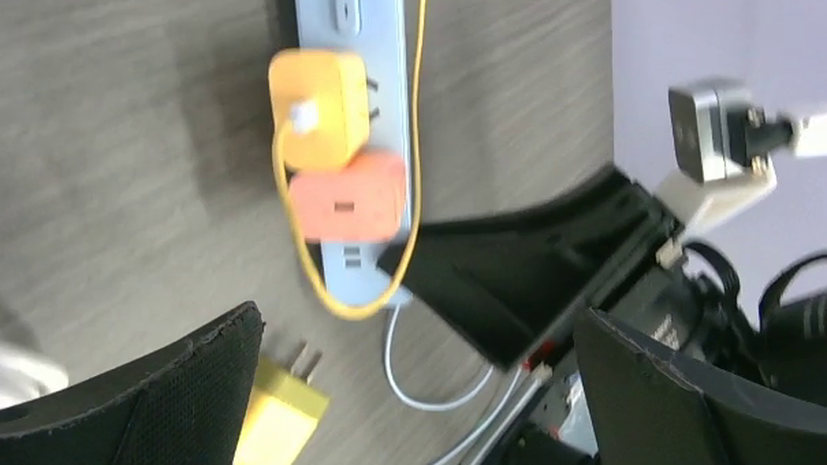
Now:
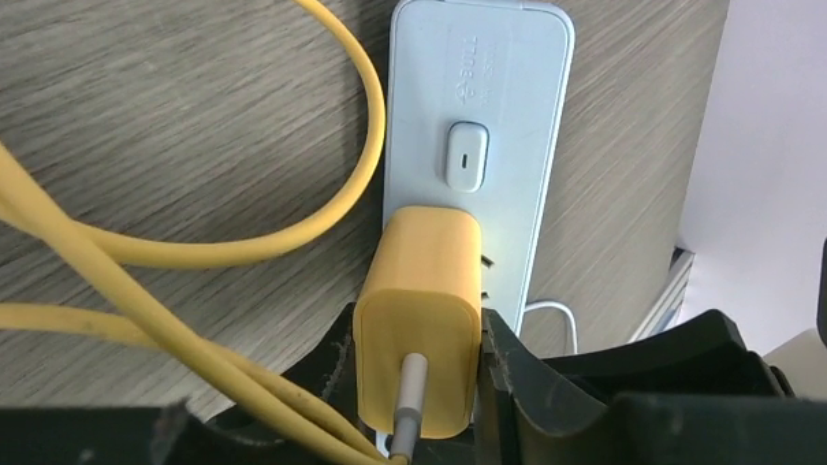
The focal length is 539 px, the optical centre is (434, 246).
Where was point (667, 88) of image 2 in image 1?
[569, 78]
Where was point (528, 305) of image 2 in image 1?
hidden
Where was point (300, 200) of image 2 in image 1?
hidden
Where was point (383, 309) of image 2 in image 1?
moved
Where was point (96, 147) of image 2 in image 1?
[204, 23]
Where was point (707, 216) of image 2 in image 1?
hidden
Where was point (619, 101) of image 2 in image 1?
[526, 78]
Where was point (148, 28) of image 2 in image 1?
out of view
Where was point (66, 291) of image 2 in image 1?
[185, 98]
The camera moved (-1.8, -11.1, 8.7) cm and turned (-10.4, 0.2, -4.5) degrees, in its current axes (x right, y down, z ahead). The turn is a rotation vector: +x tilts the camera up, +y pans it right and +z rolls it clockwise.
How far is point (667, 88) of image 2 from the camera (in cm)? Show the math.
Match in image 1: (569, 78)
Lens distortion: small
With the camera's turn undone = (569, 78) rotated by (10.4, -0.2, 4.5) degrees = (595, -24)
Parallax in y = -24 − 88 = -112 px
Pixels from centre = -24 − 246 = -270 px
Depth = (focal length × move down − pixels from centre × move ahead) ÷ parallax = (539 × (-11.1) − (-270) × 8.7) ÷ (-112) = (-5982.9 − (-2349)) ÷ (-112) = -3633.9 ÷ (-112) = 32.4 cm
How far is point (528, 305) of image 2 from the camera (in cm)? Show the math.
Match in image 1: hidden, so can't triangulate
Depth by eye ≈ 28.2 cm
